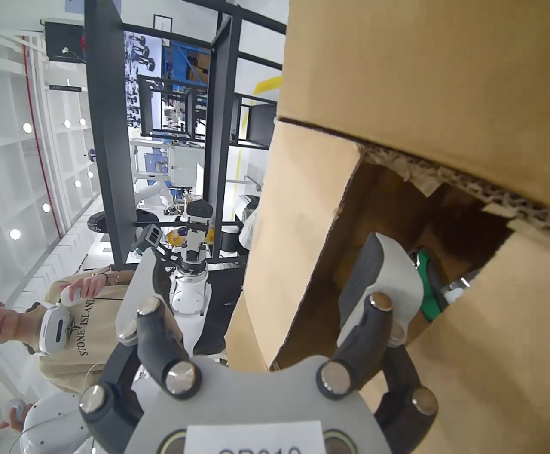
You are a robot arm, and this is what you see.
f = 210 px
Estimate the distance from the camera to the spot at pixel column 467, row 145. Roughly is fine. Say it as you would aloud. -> Six centimetres
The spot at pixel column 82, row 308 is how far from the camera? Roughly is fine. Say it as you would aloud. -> Seventy-one centimetres
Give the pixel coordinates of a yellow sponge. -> Not found
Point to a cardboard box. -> column 387, row 64
